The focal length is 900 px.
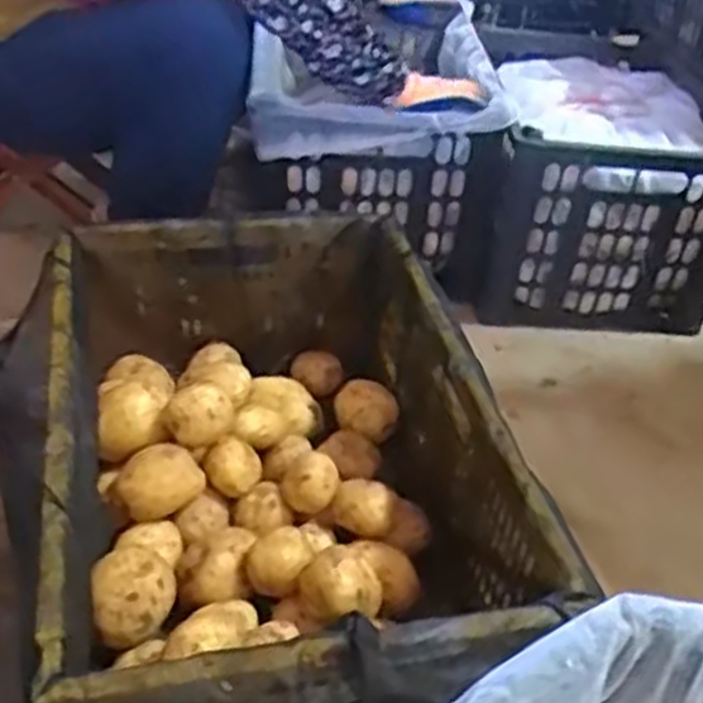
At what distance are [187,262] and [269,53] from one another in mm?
482

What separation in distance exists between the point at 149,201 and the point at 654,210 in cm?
70.1

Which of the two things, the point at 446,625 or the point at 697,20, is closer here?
the point at 446,625

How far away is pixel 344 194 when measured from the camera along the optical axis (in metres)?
1.211

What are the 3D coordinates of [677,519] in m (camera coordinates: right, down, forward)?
(0.367, 0.189, 1.011)

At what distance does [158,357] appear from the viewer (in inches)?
42.81

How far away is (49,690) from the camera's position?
562 mm

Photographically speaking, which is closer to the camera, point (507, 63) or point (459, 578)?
point (459, 578)

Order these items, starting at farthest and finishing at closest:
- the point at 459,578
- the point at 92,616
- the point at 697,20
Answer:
the point at 697,20 > the point at 459,578 > the point at 92,616

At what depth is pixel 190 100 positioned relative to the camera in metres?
1.181

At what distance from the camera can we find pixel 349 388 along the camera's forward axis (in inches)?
41.25

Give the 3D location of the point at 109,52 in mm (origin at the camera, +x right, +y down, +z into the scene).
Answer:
(-297, -367, 1102)

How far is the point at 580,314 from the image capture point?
1287 millimetres

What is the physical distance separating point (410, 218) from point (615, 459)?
42.7 centimetres

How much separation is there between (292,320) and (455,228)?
306 millimetres

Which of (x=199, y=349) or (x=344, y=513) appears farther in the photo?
(x=199, y=349)

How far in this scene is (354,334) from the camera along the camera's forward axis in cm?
108.7

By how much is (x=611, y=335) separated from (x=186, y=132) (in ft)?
2.164

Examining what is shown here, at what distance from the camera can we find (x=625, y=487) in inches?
41.22

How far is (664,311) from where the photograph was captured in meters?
1.285

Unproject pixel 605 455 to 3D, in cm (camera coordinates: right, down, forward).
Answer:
(30.8, 12.7, 109.0)

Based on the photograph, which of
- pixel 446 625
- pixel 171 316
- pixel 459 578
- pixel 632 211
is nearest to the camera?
pixel 446 625

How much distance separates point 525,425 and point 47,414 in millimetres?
598
